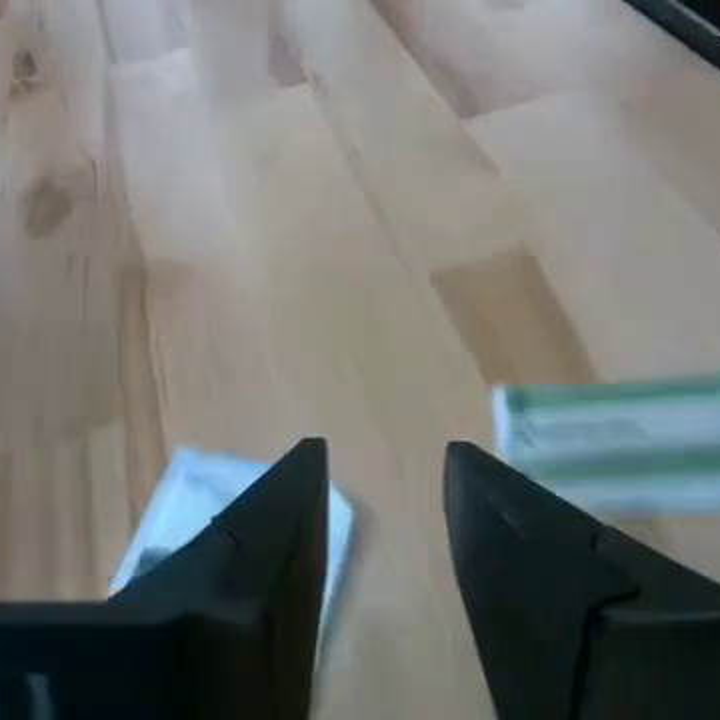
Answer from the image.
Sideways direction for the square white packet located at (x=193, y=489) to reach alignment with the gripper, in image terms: right.
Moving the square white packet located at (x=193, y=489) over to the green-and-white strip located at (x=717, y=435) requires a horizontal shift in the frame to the right.
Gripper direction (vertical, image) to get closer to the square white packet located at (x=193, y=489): down.
